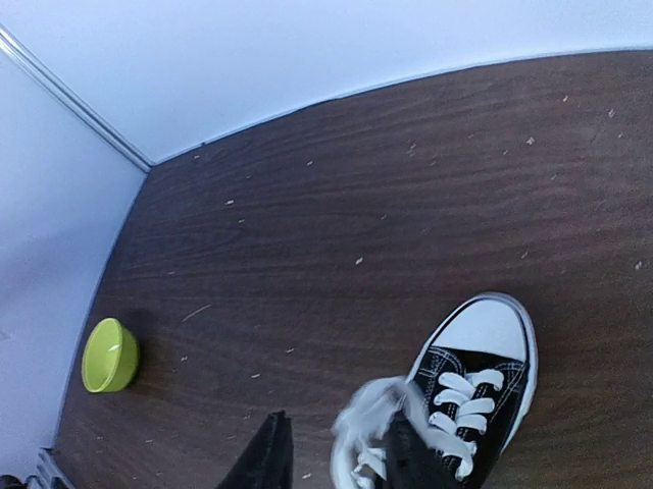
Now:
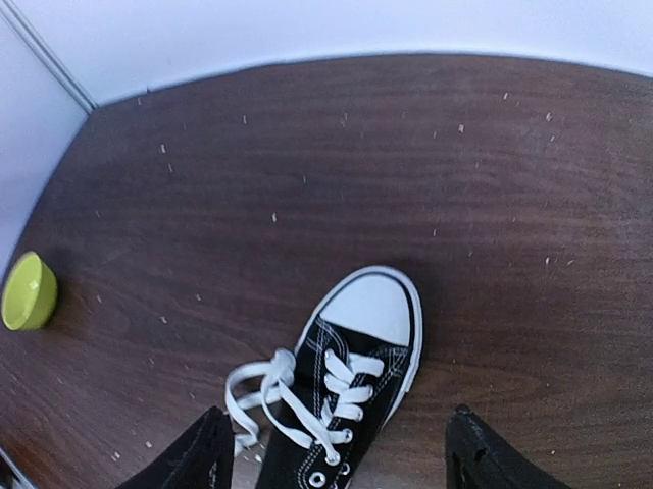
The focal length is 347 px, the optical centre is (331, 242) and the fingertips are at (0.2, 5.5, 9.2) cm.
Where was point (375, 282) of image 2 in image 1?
[486, 305]
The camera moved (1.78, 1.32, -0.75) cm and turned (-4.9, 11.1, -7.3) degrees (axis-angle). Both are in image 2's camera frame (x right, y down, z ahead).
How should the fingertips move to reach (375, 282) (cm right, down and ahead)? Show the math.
Same point in image 1: (486, 305)
Lens distortion: too large to triangulate
Estimated depth ≈ 25.0 cm
Right of the camera = (x - centre x) · depth / focal length = (375 - 331) · 25.0 / 347 = 3.2 cm
Down from the camera = (y - centre y) · depth / focal length = (282 - 242) · 25.0 / 347 = 2.9 cm
From the fingertips = (right, down, depth) - fingertips = (3.2, 2.9, 25.0) - (0.2, 5.5, 9.2) = (3.0, -2.6, 15.8) cm
Between the fingers? no
